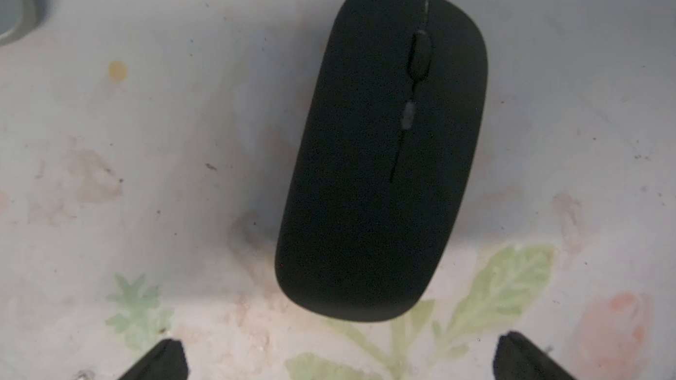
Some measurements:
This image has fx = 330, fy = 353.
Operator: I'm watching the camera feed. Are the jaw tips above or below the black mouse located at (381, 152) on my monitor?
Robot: below
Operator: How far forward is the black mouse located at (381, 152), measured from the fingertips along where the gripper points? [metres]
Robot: 0.034
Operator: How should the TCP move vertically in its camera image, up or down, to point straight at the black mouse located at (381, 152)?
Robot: up
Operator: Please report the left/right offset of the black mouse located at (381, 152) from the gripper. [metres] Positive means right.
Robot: 0.015
